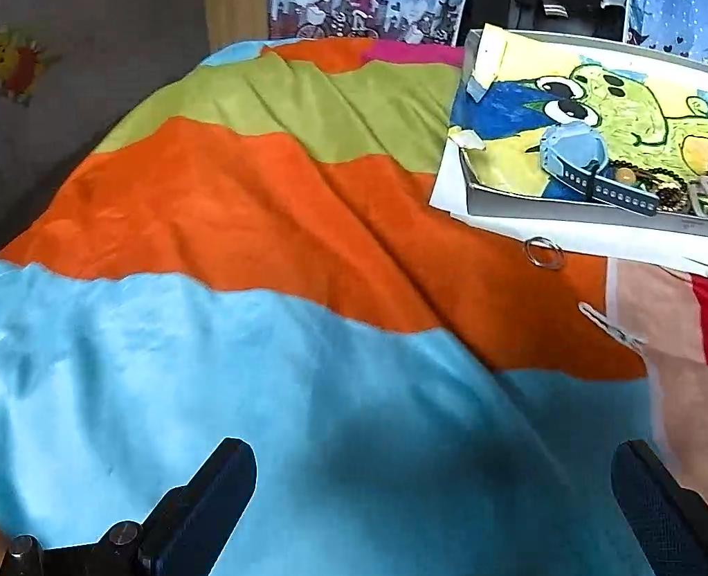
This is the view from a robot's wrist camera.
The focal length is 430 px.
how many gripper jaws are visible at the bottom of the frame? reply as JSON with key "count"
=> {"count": 2}
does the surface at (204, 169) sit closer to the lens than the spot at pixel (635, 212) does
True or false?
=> False.
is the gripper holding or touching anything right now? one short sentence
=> The gripper is open and isn't holding anything.
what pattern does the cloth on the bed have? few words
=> wavy multicoloured bands
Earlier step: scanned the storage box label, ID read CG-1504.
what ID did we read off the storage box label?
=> CG-1504
